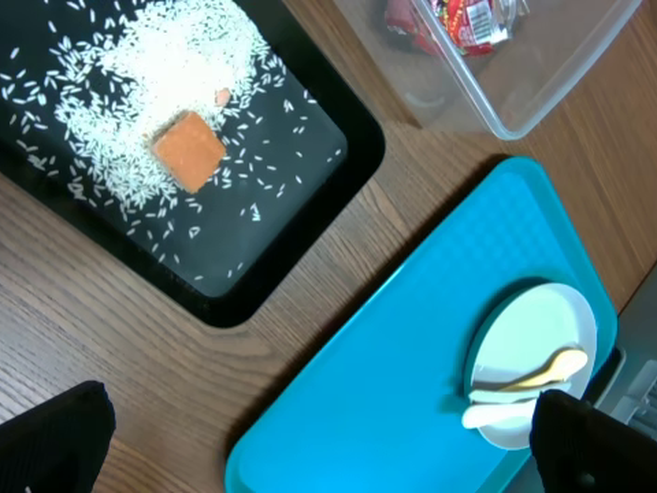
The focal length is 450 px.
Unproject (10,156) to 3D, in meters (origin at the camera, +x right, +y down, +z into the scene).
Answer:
(-0.191, -0.054, 0.263)

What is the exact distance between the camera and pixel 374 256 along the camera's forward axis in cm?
38.8

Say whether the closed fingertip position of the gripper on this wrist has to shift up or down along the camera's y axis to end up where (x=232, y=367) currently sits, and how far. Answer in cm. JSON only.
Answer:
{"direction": "down", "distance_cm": 6.2}

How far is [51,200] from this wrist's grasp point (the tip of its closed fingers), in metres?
0.255

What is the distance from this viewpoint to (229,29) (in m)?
0.301

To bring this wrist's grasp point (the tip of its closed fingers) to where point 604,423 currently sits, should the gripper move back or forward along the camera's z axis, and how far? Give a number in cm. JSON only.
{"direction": "back", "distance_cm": 2.0}

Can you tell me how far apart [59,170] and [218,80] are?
11.8 cm

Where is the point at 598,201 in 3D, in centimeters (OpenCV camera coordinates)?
(30.3, -5.0, 49.9)

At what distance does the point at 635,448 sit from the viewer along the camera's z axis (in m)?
0.068

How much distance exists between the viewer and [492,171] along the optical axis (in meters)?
0.404

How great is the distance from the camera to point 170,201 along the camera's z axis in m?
0.306

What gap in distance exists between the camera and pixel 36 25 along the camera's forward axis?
10.08 inches

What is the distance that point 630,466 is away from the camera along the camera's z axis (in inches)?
2.64

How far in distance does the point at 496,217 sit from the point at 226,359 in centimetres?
28.3

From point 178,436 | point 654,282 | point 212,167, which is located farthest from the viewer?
point 654,282

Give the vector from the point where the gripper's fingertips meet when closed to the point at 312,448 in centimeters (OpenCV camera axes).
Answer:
(-1.2, 14.5, 29.7)

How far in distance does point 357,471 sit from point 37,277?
1.049 feet

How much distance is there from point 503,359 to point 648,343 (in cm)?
19.3

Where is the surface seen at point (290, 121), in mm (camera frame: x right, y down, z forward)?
(-28, -93, 331)

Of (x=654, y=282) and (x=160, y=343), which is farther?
(x=654, y=282)

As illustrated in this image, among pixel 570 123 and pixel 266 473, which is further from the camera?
pixel 570 123

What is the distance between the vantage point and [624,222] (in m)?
0.525

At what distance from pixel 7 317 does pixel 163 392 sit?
11.6 centimetres

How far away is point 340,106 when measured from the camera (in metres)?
0.331

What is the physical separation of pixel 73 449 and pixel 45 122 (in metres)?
0.251

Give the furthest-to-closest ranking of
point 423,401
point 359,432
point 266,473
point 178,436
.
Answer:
point 423,401, point 359,432, point 266,473, point 178,436

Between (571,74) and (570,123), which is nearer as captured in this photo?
(571,74)
